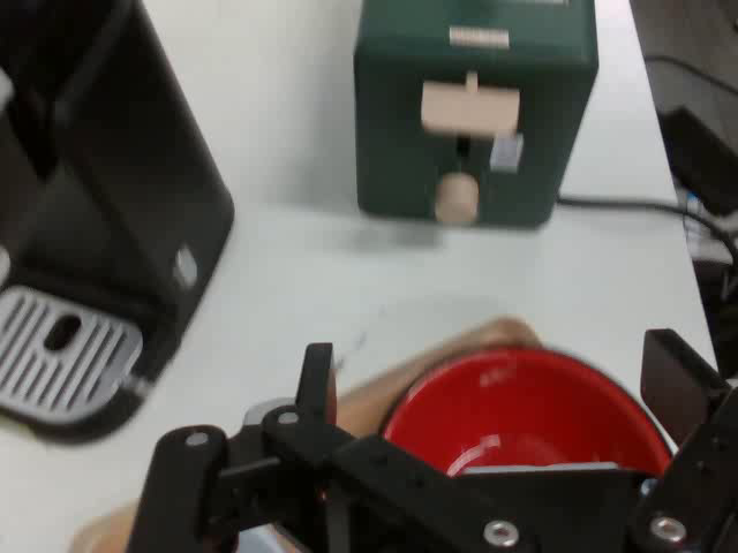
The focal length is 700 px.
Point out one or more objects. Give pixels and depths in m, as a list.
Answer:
- bowl (519, 406): 0.405 m

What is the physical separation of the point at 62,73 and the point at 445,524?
285 mm

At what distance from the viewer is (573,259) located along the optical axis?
1.576ft

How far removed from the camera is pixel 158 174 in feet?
1.250

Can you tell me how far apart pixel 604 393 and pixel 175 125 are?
279 millimetres

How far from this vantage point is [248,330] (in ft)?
1.506

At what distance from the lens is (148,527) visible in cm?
10.3

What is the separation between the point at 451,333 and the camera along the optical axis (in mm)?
455

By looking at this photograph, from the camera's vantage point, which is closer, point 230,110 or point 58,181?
point 58,181

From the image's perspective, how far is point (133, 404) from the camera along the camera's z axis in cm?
42.5

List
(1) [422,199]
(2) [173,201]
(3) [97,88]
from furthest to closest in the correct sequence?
(1) [422,199] → (2) [173,201] → (3) [97,88]

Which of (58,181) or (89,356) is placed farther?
(89,356)

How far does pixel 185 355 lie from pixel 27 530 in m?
0.130

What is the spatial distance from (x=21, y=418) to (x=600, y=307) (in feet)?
1.199

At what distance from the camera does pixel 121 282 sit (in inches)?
16.81

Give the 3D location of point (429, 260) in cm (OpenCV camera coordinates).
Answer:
(4.1, -1.0, 48.3)

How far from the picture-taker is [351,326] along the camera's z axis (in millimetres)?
458

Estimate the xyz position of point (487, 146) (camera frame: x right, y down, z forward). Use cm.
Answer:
(6.9, -7.6, 41.0)
